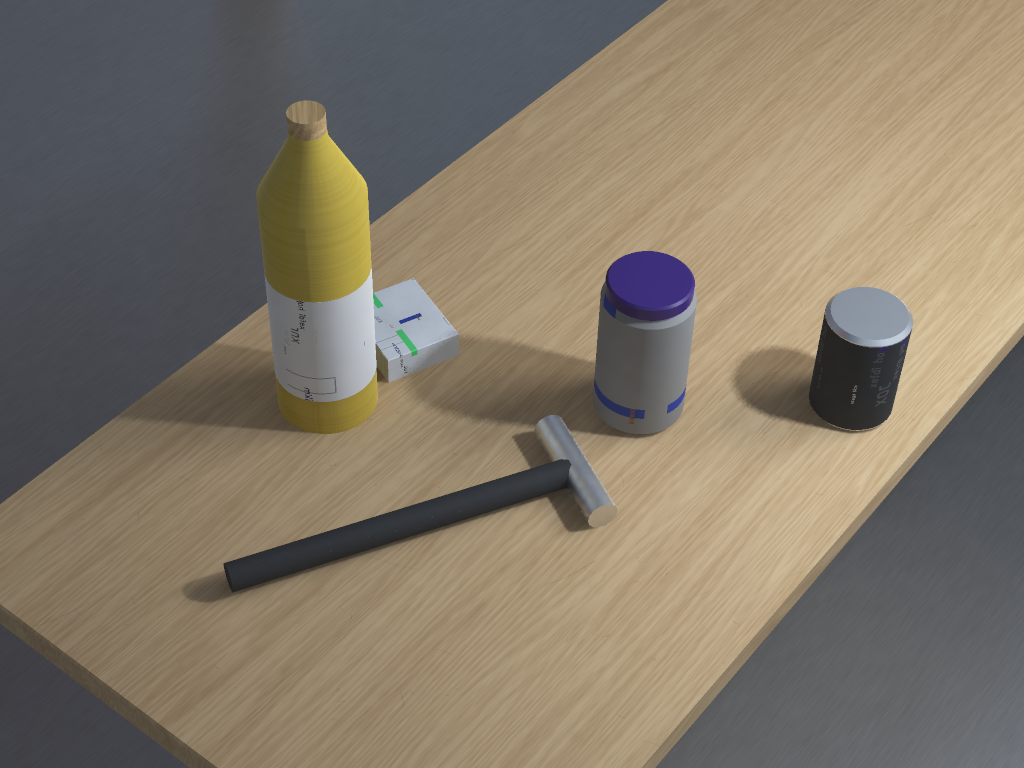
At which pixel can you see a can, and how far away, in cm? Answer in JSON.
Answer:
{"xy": [860, 358], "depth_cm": 149.2}

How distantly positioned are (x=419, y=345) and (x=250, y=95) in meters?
1.671

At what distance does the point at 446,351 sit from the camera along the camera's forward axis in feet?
5.256

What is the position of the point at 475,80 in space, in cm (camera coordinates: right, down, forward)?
(-6.5, -54.3, 318.5)

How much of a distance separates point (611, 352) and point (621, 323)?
0.128 ft

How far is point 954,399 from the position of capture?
1.588 m

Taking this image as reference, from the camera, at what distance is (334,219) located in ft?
4.531

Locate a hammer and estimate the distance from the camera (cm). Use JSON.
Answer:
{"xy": [440, 512], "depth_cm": 145.3}

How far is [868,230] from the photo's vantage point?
1750 millimetres

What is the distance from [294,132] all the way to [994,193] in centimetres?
78.8

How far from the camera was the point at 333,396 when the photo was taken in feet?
4.961

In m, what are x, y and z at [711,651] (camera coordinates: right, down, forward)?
(0.156, 0.209, 1.388)

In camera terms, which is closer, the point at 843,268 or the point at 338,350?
the point at 338,350

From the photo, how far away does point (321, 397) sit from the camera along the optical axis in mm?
1511

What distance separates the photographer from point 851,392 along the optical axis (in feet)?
4.990

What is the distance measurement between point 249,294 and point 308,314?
135.6 cm

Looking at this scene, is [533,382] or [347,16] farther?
[347,16]

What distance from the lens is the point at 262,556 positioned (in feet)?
4.638

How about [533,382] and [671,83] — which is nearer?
[533,382]
